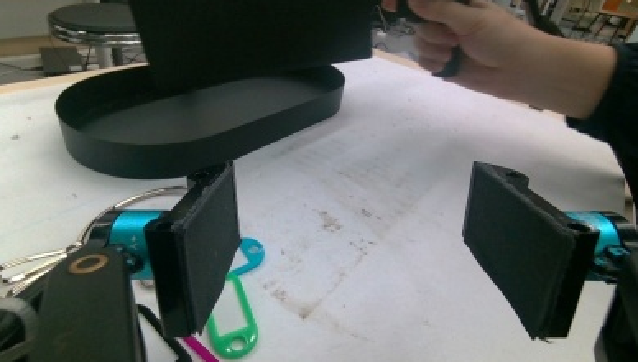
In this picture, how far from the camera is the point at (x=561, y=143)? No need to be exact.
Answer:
About 0.42 m.
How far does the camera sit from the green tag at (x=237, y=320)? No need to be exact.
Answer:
About 0.18 m.
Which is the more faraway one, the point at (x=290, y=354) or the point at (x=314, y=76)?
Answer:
The point at (x=314, y=76).
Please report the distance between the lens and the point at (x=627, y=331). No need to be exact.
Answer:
About 0.06 m.
